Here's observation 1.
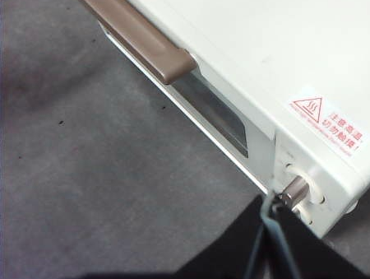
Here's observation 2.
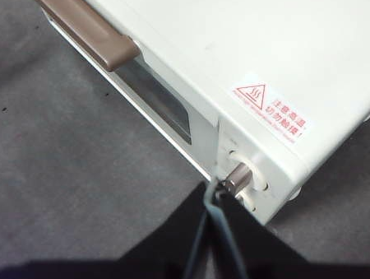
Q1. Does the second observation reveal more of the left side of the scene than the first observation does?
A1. no

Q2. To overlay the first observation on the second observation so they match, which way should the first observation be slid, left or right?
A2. left

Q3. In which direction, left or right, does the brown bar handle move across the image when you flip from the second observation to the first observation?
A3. right

